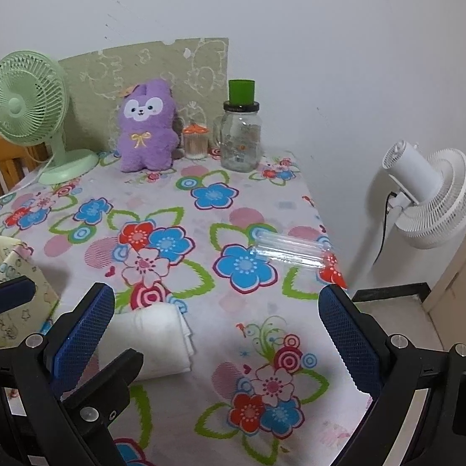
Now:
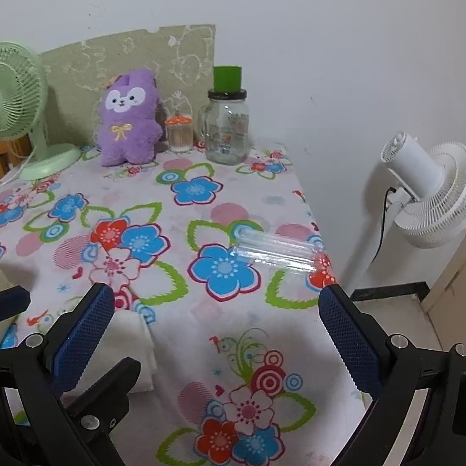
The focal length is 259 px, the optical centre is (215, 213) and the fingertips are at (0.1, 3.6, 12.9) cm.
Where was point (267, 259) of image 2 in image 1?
[282, 257]
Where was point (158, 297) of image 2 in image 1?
[188, 291]
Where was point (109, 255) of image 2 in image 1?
[140, 255]
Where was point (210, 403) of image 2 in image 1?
[240, 380]
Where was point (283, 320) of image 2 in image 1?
[298, 309]
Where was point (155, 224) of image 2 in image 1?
[179, 227]
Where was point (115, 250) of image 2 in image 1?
[144, 250]
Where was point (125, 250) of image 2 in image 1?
[153, 250]
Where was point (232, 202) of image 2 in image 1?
[248, 207]
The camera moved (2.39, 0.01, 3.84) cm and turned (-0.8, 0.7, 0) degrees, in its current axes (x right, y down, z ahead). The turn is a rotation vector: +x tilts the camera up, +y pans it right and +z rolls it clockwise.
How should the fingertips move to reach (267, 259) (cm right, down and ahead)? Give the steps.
In image 1: (282, 257)
Lens distortion: too large to triangulate
Estimated depth ≈ 29.2 cm
Right of the camera ≈ 6.0 cm
Down from the camera ≈ 5.3 cm
From the fingertips = (right, down, depth) - fingertips = (6.0, 5.3, 29.2) - (0.1, 3.6, 12.9) = (5.9, 1.7, 16.3) cm
Between the fingers? no
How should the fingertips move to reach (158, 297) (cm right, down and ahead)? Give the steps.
In image 1: (188, 291)
Lens distortion: too large to triangulate
Estimated depth ≈ 25.0 cm
Right of the camera ≈ -5.9 cm
Down from the camera ≈ 8.5 cm
From the fingertips = (right, down, depth) - fingertips = (-5.9, 8.5, 25.0) - (0.1, 3.6, 12.9) = (-6.0, 4.9, 12.1) cm
Between the fingers? no
